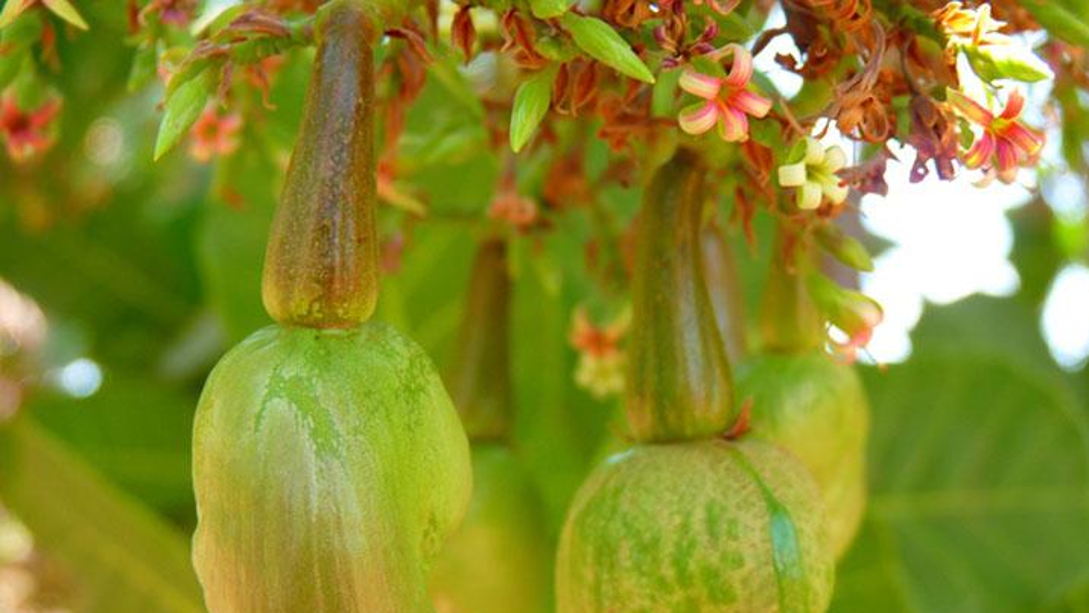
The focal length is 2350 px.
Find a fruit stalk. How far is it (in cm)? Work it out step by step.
Pixel: (674, 318)
Edge pixels: (671, 160), (677, 440)
Size in pixels = sqrt((677 - 671)^2 + (440 - 160)^2) = 280 px
Physical size: about 2.6 cm
Distance from the camera = focal length * physical size / size in pixels = 2350 * 2.6 / 280 = 21.8 cm
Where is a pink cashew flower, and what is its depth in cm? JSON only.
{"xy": [723, 99], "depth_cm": 19.5}
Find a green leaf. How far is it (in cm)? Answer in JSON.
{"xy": [984, 489], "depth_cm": 39.9}
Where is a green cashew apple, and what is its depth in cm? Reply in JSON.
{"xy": [691, 566], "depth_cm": 20.1}
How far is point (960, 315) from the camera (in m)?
0.48
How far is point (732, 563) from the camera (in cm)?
20.1
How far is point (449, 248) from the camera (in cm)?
36.1
